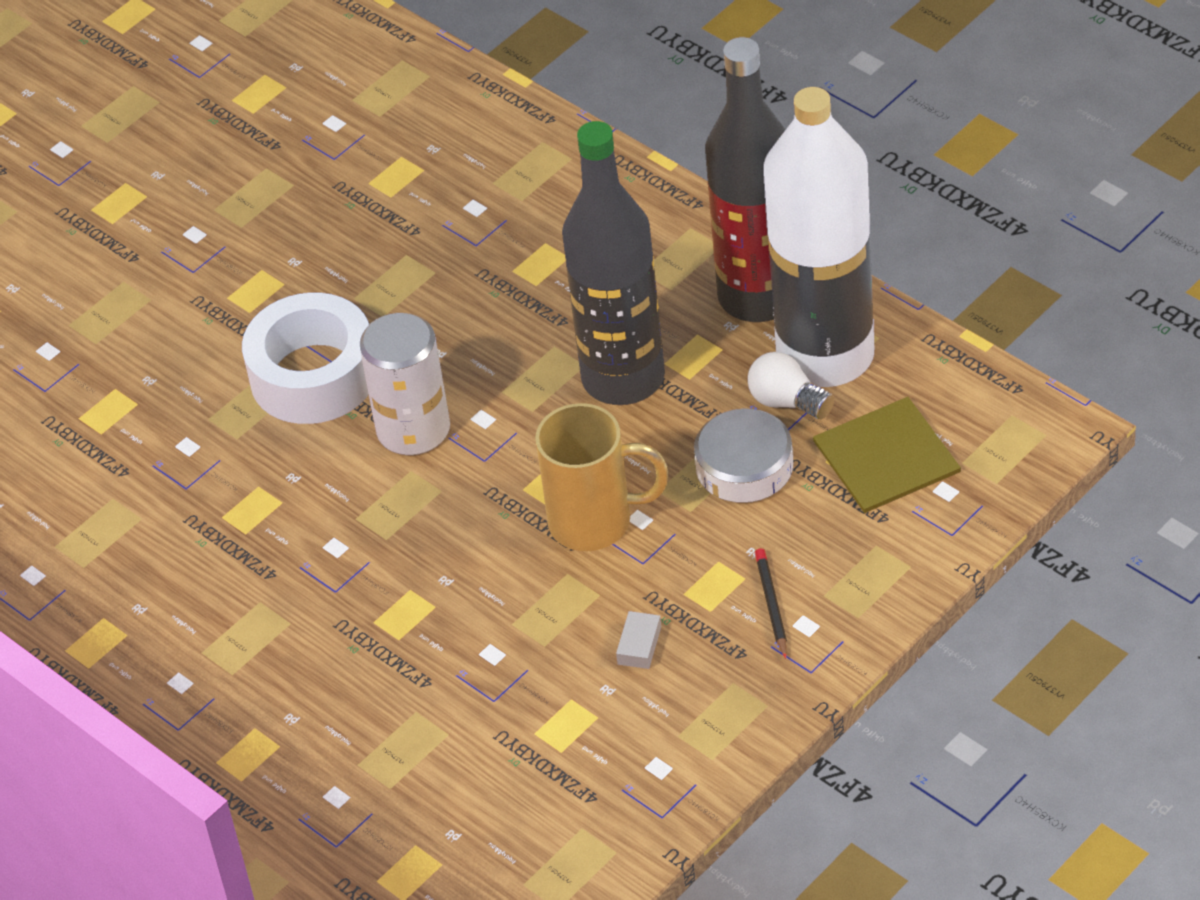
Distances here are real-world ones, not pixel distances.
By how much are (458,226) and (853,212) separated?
47.2cm

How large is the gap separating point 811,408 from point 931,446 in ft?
0.361

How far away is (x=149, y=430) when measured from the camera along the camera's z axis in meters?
3.249

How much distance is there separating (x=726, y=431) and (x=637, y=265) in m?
0.168

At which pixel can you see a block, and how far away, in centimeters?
[638, 640], 302.8 centimeters

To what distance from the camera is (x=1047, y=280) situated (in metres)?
4.215

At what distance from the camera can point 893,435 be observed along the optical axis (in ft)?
10.380

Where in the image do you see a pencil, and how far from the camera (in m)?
(771,599), 3.052 m

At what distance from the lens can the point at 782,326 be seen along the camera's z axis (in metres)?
3.184

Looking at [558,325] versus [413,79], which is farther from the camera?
[413,79]

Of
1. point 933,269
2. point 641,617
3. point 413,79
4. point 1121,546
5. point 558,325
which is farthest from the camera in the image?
point 933,269

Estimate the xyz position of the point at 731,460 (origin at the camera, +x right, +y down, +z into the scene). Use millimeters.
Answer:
(114, 9, 3122)

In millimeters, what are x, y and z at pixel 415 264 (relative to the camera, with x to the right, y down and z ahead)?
(-171, -172, 3357)

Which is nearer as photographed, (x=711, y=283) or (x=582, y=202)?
(x=582, y=202)

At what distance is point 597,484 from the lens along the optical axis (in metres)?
3.052

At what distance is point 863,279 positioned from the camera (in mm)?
3138

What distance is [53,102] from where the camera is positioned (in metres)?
3.542

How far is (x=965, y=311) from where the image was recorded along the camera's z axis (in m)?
4.194

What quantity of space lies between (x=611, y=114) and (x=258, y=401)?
1300 millimetres
